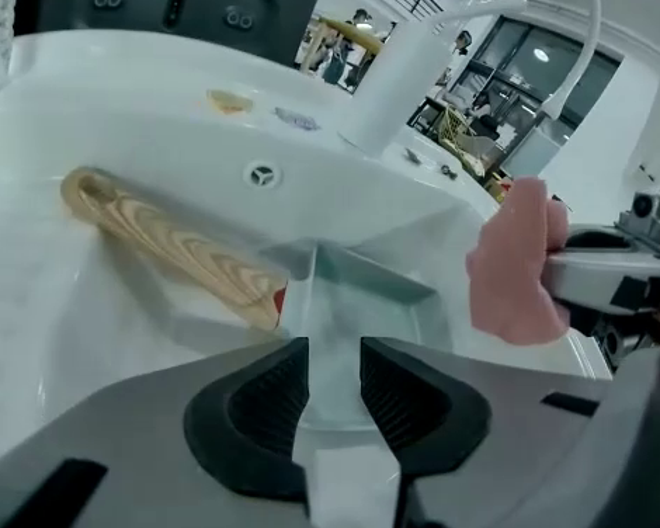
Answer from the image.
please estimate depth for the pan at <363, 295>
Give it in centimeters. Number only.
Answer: 26.0
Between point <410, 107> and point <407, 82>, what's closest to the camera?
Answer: point <407, 82>
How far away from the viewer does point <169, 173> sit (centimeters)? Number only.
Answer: 11.6
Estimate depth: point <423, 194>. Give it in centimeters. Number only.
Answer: 22.6
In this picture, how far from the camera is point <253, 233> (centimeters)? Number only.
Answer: 18.5
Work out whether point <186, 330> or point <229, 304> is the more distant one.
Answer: point <186, 330>
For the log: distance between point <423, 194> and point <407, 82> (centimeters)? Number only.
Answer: 12.9
